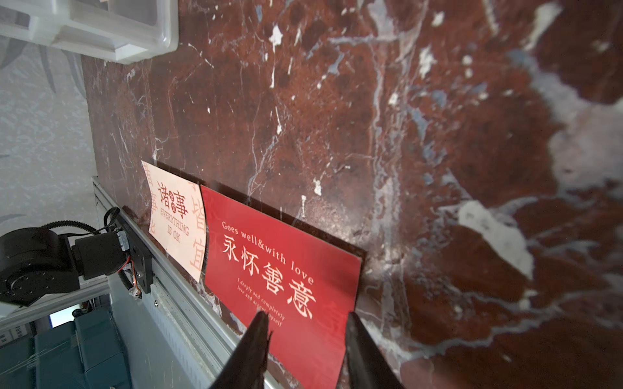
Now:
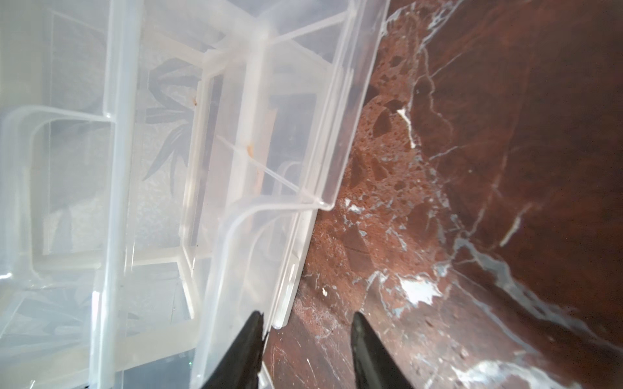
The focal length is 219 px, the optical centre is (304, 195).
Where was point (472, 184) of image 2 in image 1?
out of view
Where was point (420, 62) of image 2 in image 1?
out of view
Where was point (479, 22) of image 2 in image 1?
out of view
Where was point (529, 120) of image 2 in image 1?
out of view
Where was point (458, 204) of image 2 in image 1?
out of view
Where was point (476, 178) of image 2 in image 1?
out of view
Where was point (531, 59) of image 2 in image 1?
out of view
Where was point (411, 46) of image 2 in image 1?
out of view
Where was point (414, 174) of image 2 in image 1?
out of view
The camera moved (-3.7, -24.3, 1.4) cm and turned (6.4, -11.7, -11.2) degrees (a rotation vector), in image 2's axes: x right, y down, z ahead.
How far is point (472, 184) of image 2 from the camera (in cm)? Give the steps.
Match in image 1: out of view, so can't triangulate
Depth by eye ≈ 10.9 cm
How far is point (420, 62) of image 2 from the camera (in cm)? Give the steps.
Match in image 1: out of view, so can't triangulate
Depth by eye ≈ 13.2 cm
